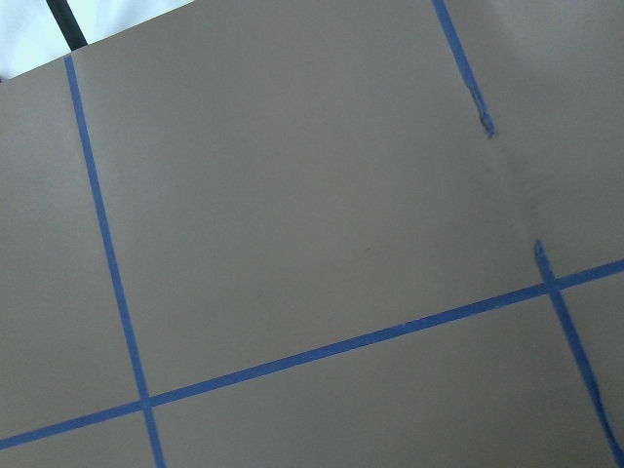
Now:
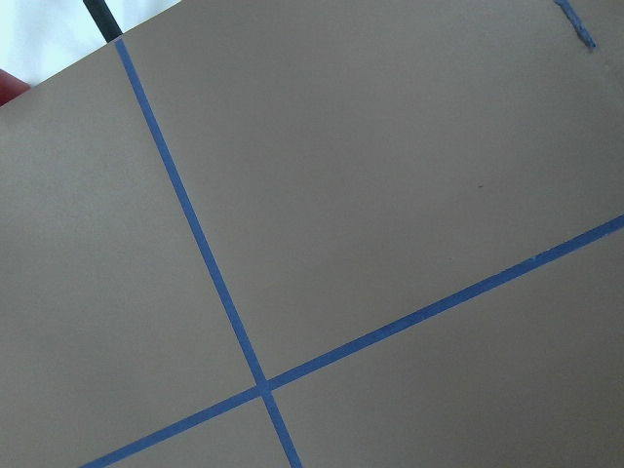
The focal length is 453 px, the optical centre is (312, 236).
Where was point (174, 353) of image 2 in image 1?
[72, 358]
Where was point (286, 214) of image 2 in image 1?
[190, 247]
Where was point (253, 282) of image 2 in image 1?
[151, 305]
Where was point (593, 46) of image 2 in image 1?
[493, 133]
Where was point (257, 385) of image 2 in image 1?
[141, 400]
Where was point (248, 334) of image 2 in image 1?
[139, 352]
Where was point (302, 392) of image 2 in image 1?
[178, 413]
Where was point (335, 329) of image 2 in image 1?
[217, 360]
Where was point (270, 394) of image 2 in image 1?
[151, 410]
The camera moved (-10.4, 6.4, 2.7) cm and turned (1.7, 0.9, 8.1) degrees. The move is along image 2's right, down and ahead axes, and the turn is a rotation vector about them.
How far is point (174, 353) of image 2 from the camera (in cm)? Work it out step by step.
Match in image 1: (72, 358)
Lens distortion: small
Without the rotation = (72, 358) rotated by (-1.7, -0.9, -8.1) degrees = (81, 407)
Shift in x = 81 − 174 = -93 px
Pixels from centre = 81 − 312 = -231 px
Depth = (focal length × move right − pixels from centre × move ahead) ÷ shift = (453 × (-10.4) − (-231) × 2.7) ÷ (-93) = (-4711.2 − (-623.7)) ÷ (-93) = -4087.5 ÷ (-93) = 44.0 cm
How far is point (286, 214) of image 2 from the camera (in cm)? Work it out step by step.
Match in image 1: (190, 247)
Lens distortion: small
Without the rotation = (190, 247) rotated by (-1.7, -0.9, -8.1) degrees = (186, 278)
Shift in x = 186 − 286 = -100 px
Pixels from centre = 186 − 312 = -126 px
Depth = (focal length × move right − pixels from centre × move ahead) ÷ shift = (453 × (-10.4) − (-126) × 2.7) ÷ (-100) = (-4711.2 − (-340.2)) ÷ (-100) = -4371 ÷ (-100) = 43.7 cm
